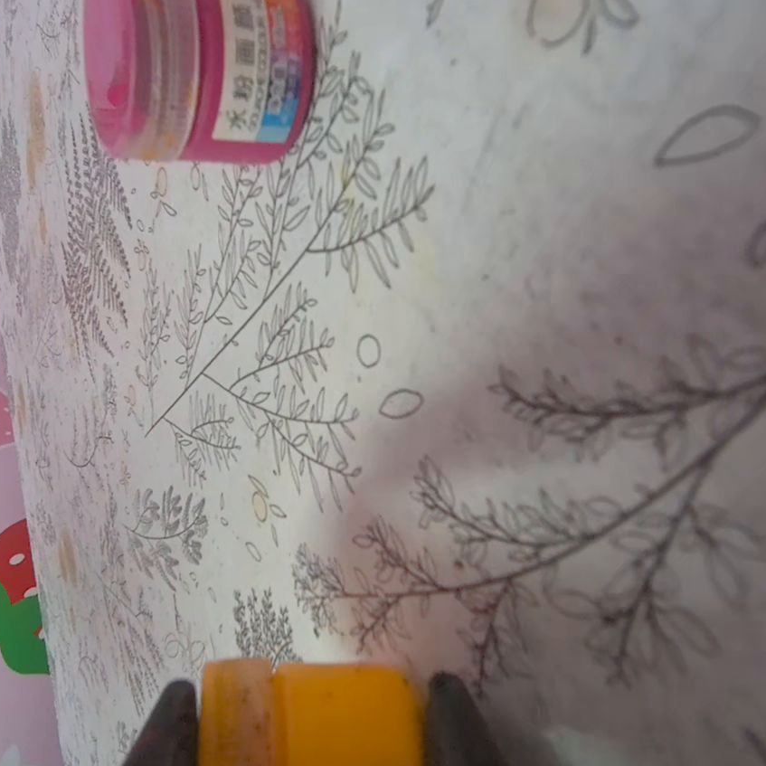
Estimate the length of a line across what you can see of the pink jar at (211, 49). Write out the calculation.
True size ≈ 4.0 cm
Edges: (84, 46), (313, 53)
Size in pixels = √((313 - 84)² + (53 - 46)²) = 229 px
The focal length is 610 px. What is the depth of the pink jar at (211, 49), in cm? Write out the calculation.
Distance from the camera = focal length × true size / size in pixels = 610 × 4.0 / 229 = 10.7 cm
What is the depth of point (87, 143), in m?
0.255
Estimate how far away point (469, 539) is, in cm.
9.4
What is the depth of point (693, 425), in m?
0.065
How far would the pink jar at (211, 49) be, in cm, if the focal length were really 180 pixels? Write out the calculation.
Distance from the camera = focal length × true size / size in pixels = 180 × 4.0 / 229 = 3.1 cm
